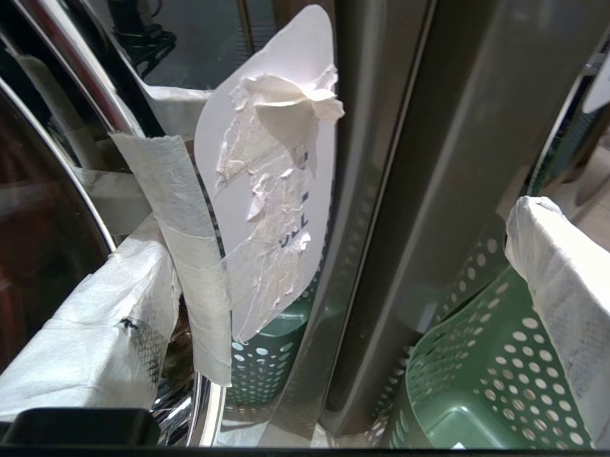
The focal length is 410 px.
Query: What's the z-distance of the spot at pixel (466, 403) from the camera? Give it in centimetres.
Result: 59.1 cm
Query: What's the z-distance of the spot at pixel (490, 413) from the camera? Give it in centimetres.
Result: 57.1 cm
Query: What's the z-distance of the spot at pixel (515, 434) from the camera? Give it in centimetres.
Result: 54.6 cm
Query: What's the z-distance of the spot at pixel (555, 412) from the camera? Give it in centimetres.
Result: 48.7 cm
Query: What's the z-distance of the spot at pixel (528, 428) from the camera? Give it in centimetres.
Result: 52.4 cm
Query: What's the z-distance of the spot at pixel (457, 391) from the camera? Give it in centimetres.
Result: 59.4 cm
